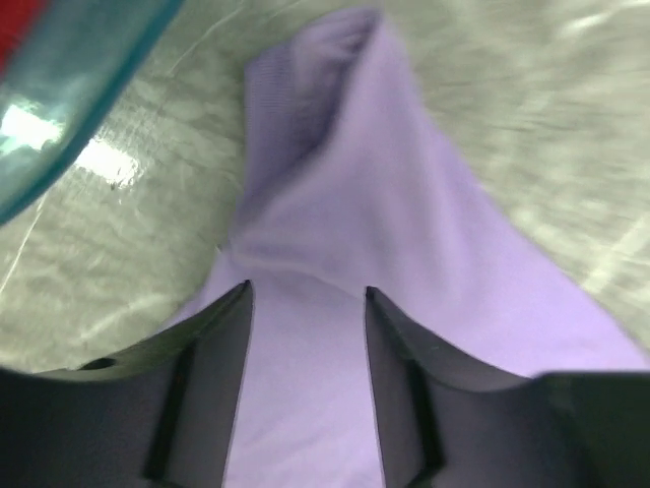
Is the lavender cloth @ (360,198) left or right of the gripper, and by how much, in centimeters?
Roughly 2.2 centimeters to the right.
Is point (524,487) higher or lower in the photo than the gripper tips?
Point (524,487) is lower in the photo.
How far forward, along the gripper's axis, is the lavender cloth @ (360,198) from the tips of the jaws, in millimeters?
50 millimeters ahead.
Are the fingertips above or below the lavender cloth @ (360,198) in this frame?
In the frame, the fingertips are below the lavender cloth @ (360,198).
